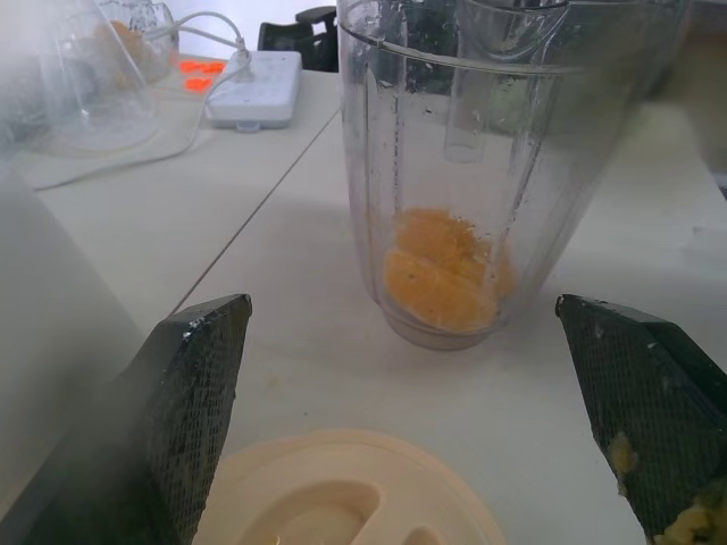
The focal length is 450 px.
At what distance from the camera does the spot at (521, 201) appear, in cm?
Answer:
I'd estimate 17.6 cm.
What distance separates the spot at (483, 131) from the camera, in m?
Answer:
The camera is 0.150 m from the spot at (483, 131).
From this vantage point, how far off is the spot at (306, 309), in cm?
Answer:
The spot at (306, 309) sits about 27.9 cm away.
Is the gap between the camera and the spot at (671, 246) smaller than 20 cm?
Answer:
No
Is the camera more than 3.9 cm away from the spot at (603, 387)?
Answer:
Yes
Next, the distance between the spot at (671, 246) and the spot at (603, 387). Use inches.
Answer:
Looks like 12.5 in.
